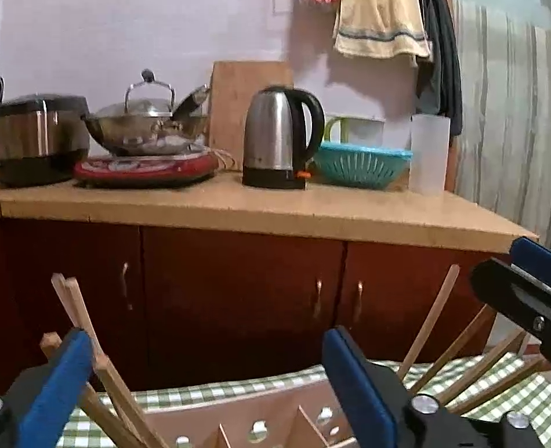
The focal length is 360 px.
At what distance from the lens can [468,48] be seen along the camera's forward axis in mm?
1226

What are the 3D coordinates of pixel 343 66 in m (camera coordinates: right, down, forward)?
(0.233, -0.501, 1.061)

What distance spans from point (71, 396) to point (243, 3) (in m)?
1.218

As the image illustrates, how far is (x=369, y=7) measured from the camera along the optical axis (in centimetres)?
93.1

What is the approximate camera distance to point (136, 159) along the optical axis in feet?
2.484

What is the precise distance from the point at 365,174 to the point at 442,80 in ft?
1.457

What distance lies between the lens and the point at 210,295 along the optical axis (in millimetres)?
643

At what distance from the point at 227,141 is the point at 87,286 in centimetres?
61.8

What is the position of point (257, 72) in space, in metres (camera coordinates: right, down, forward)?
(-0.041, -0.474, 1.052)

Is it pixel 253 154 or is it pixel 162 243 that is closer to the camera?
pixel 162 243

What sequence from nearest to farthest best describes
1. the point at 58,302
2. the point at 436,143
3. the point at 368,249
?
the point at 368,249 → the point at 58,302 → the point at 436,143

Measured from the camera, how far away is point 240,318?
651 mm

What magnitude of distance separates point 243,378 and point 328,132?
0.630 m

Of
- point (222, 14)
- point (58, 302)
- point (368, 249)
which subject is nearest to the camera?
point (368, 249)

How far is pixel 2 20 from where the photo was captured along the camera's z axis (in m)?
1.012

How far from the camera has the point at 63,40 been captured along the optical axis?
41.20 inches

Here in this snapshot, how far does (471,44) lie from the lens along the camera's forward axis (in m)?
1.220

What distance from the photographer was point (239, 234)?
0.612 meters

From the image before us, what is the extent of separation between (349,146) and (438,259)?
359mm

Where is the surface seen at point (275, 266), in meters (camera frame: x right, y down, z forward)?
(0.001, 0.074, 0.625)

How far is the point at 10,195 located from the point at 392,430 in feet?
2.813

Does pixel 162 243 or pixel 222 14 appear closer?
pixel 162 243

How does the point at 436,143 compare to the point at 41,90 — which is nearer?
the point at 436,143
